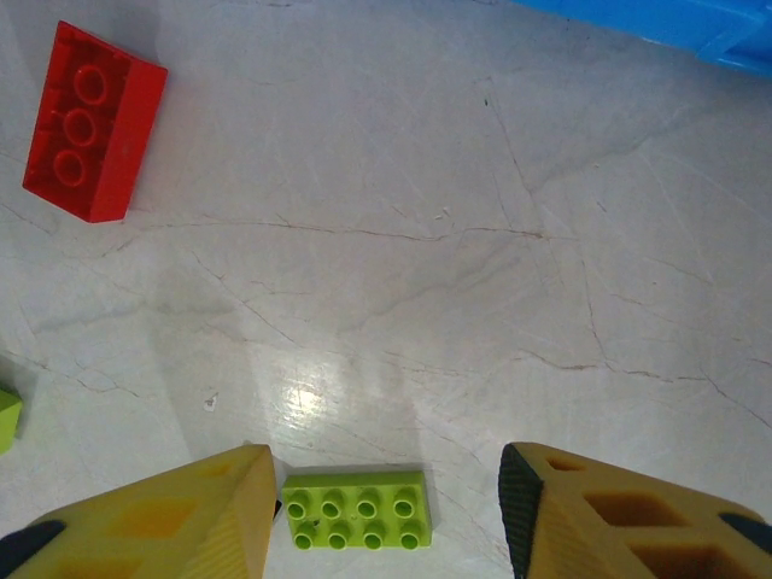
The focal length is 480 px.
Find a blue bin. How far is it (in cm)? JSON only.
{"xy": [727, 33], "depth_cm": 11.4}
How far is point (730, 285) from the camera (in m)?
0.166
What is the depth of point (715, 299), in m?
0.168
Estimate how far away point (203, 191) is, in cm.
19.4
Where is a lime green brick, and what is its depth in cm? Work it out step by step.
Pixel: (374, 512)
Opposite edges: (288, 514), (427, 510)
Span in the image = √((427 - 288)² + (514 - 510)²) = 139 px
Physical span ≈ 6.2 cm
Depth = focal length · physical span / span in the image = 480 · 6.2 / 139 = 21.4 cm
